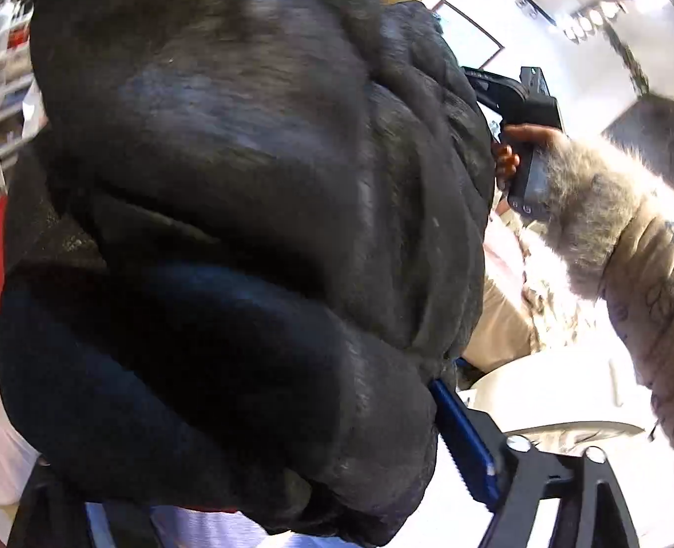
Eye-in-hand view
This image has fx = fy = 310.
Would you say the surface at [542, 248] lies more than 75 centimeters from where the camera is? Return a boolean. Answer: True
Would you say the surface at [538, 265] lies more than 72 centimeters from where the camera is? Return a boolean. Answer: True
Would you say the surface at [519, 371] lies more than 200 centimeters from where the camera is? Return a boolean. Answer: False
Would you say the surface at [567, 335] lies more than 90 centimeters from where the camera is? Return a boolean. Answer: True
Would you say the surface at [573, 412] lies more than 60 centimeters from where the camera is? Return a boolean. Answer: True
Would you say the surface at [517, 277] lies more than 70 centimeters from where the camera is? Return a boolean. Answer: True
